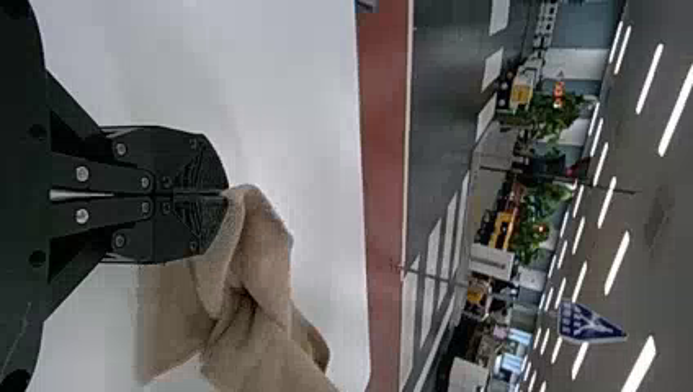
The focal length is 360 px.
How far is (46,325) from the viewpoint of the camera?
0.271 meters

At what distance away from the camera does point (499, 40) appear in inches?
258.82

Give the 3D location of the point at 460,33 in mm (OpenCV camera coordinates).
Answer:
(1346, -1916, 4182)

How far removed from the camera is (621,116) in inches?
311.89

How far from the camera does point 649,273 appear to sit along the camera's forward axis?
14.695 ft

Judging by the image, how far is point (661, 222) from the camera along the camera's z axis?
4.516 metres

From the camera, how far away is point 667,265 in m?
4.034

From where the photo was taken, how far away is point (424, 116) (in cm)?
359.9

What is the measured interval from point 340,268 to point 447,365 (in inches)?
319.39

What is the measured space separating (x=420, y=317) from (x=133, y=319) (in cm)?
521.0

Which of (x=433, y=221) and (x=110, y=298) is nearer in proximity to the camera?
(x=110, y=298)

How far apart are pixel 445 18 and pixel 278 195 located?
3.757m

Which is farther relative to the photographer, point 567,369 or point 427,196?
point 567,369

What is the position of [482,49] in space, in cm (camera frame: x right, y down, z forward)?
(210.7, -224.2, 544.5)

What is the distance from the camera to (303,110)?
1.649 ft

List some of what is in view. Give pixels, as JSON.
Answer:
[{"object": "crumpled towel", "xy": [260, 327]}]

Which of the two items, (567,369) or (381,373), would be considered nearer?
(381,373)

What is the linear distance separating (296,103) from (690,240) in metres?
4.897
